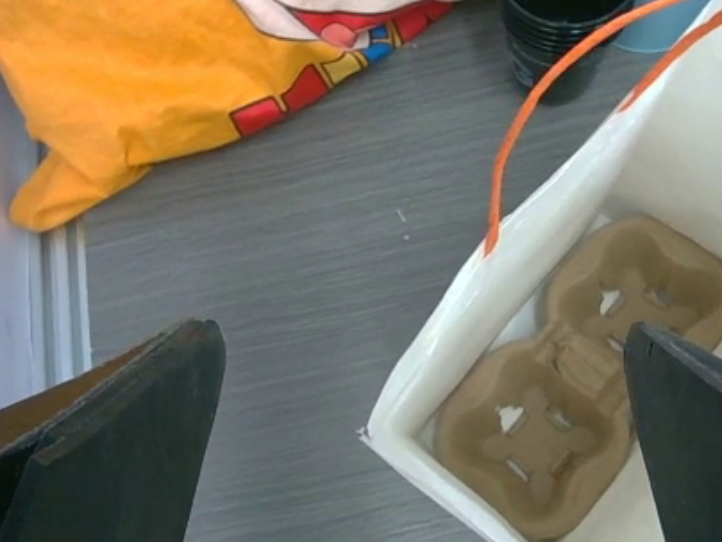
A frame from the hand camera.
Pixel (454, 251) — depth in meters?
0.509 m
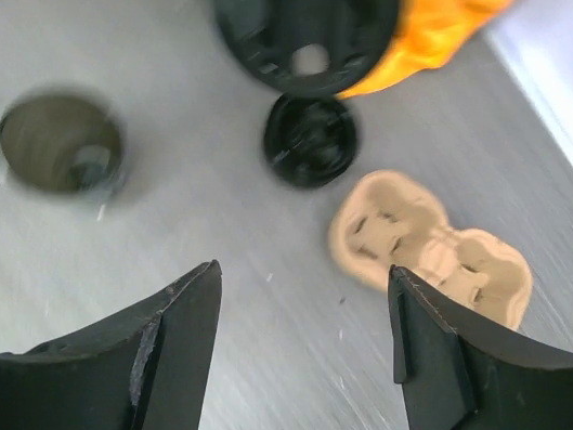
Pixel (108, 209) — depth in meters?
0.415 m
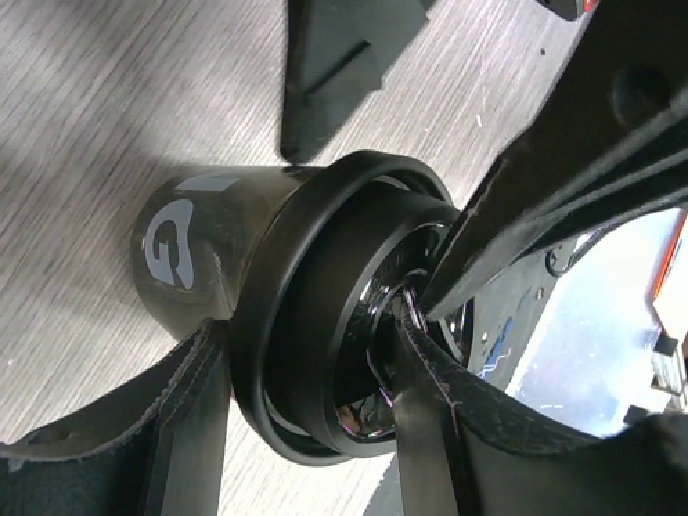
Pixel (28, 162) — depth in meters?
0.164 m
